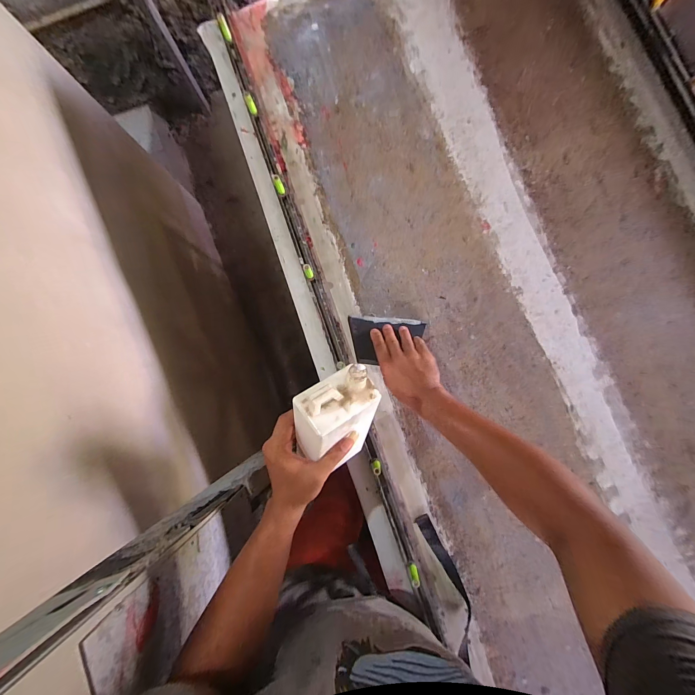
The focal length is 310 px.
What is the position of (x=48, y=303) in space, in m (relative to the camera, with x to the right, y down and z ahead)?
(-0.471, -0.070, 0.493)

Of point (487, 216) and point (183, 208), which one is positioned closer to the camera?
point (487, 216)

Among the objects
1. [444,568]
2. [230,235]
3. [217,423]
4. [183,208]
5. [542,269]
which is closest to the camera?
[444,568]

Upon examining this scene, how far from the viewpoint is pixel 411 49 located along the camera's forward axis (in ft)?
2.217

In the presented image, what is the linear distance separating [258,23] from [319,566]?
1147mm

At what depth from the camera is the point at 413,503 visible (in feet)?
1.911

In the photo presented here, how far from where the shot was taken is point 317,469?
38.8cm

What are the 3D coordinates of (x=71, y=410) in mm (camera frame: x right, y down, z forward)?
(-372, 84, 421)

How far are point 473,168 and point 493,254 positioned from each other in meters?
0.188

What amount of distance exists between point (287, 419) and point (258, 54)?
798 mm

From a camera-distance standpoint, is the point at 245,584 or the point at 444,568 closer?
the point at 245,584

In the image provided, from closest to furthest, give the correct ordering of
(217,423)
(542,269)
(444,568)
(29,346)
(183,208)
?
(29,346) < (444,568) < (542,269) < (217,423) < (183,208)

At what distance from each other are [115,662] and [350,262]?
64.6 cm

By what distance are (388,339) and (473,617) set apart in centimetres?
51.4

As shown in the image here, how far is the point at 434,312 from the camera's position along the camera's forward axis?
0.622 metres

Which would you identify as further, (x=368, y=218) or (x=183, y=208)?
(x=183, y=208)

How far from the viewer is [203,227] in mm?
1478

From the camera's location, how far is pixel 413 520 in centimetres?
57.8

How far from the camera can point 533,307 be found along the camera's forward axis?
0.612 metres

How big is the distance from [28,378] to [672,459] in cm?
107.1

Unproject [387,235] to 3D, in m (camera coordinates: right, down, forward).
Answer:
(0.081, -0.230, 0.643)

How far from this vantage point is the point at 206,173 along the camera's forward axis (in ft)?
4.964

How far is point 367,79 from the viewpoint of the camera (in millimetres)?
672
